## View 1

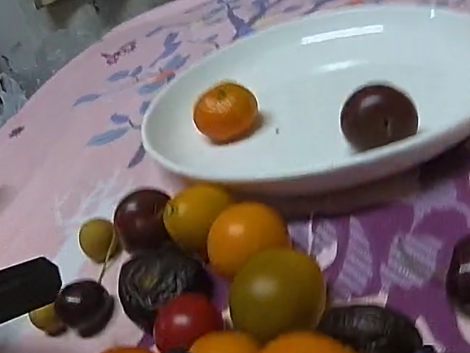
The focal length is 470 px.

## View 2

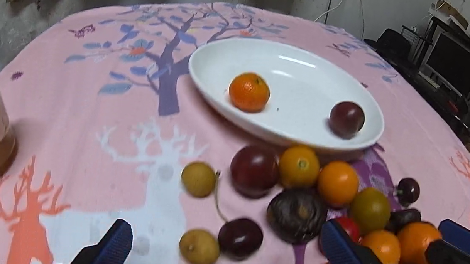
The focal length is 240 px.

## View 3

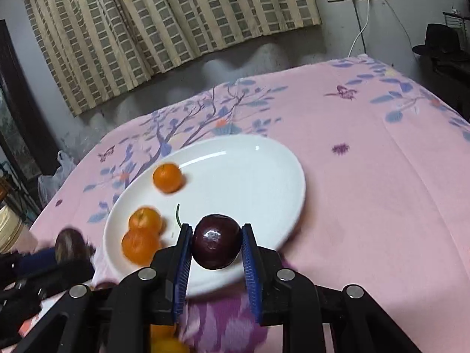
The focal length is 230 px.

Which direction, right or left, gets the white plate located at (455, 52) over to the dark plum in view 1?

left

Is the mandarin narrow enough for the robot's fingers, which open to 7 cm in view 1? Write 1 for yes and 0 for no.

1

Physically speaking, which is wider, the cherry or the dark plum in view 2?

the dark plum

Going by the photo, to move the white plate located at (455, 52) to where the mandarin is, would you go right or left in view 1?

left

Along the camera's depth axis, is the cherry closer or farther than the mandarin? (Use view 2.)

closer

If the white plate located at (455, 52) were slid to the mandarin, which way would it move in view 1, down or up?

down

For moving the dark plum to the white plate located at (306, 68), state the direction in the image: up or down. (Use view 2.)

up

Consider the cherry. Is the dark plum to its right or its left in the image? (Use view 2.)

right

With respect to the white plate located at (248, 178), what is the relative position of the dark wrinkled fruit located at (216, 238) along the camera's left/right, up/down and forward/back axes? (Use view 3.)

left by 4.1 cm, down by 2.4 cm, back by 19.1 cm

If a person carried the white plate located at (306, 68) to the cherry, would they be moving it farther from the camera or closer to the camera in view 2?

closer

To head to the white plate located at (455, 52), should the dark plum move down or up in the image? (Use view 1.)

up

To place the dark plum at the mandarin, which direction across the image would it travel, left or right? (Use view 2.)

left

